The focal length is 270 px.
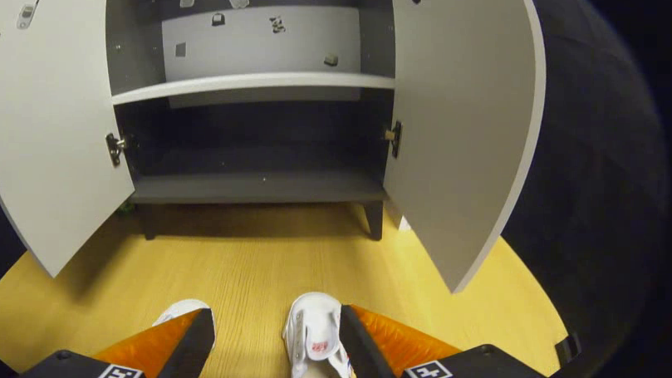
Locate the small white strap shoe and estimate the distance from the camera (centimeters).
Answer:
(317, 365), 24.1 centimeters

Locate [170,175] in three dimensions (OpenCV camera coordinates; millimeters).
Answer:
(-323, -32, 449)

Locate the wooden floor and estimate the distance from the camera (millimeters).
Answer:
(255, 262), 434 millimeters

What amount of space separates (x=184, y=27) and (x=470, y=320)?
90.3 centimetres

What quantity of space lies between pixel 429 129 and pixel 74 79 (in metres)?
0.477

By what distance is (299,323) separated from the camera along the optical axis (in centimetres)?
28.5

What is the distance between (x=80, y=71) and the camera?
0.663ft

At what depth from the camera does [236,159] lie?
540mm

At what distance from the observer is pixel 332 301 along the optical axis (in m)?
0.332

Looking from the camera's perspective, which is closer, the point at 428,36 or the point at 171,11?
the point at 428,36

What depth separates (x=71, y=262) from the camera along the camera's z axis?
0.316 metres

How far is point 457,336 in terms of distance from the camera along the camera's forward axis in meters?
0.316

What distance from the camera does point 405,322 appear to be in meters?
0.343

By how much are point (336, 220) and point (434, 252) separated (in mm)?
304

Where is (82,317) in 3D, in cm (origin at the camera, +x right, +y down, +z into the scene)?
(-38.8, 24.5, 22.4)

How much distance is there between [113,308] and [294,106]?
0.633 meters

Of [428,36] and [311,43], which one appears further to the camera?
[311,43]

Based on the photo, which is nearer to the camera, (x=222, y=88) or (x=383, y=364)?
(x=383, y=364)

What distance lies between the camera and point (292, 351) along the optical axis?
262 mm
